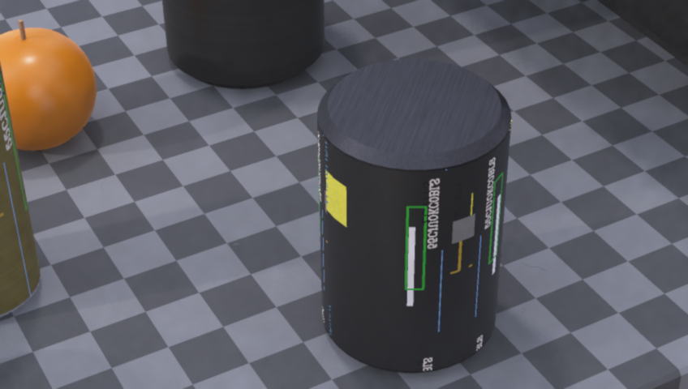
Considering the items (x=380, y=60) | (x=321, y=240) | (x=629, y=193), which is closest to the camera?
(x=321, y=240)

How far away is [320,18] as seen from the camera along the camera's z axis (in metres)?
0.727

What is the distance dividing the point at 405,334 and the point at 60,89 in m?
0.225

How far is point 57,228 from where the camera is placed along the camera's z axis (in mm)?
628

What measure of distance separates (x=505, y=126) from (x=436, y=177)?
0.037 metres

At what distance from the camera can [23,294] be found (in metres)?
0.578

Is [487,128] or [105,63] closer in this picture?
[487,128]

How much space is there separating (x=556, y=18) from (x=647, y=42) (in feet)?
0.181

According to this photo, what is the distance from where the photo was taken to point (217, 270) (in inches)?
23.75

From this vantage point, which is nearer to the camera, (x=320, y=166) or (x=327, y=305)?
(x=320, y=166)

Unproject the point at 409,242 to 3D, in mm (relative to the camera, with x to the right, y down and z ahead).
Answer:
(24, 18, 503)

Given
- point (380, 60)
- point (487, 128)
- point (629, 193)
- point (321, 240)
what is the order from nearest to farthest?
point (487, 128) → point (321, 240) → point (629, 193) → point (380, 60)

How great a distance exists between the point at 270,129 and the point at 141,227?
9.9 cm

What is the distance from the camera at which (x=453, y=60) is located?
0.745 metres

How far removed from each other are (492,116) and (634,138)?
202 millimetres

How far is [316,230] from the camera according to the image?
2.052ft

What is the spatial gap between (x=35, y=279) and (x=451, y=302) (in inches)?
7.34

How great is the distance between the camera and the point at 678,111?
702mm

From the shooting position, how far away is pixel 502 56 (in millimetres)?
748

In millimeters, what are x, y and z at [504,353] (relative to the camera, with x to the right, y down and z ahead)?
(67, 66, 559)

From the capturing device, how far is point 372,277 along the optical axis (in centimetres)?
51.8

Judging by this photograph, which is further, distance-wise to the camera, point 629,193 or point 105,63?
point 105,63

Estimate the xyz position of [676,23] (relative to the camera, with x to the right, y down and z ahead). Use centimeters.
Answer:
(17.4, -8.9, 70.2)
